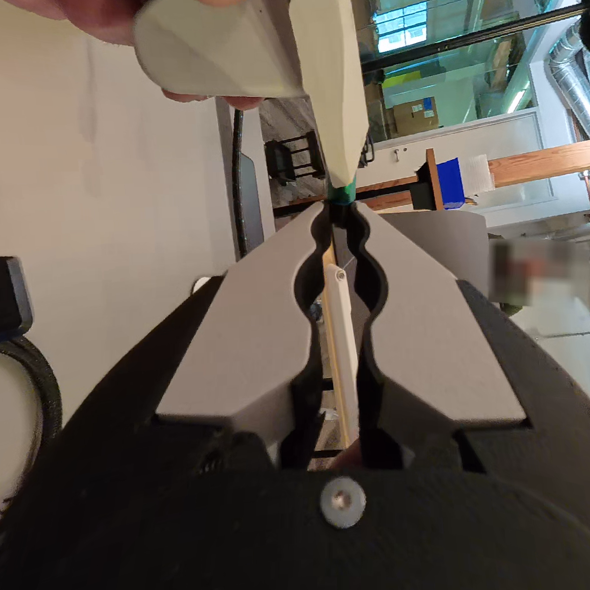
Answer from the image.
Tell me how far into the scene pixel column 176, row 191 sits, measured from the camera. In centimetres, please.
Somewhere near 46.6 centimetres.
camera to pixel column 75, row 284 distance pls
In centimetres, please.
Around 32.8 centimetres.
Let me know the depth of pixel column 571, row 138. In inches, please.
About 130.4 inches from the camera.
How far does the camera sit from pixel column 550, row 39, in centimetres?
Close to 301.6 centimetres.
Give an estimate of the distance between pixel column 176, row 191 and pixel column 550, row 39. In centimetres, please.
429.6 centimetres
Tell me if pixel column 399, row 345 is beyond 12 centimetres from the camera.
no
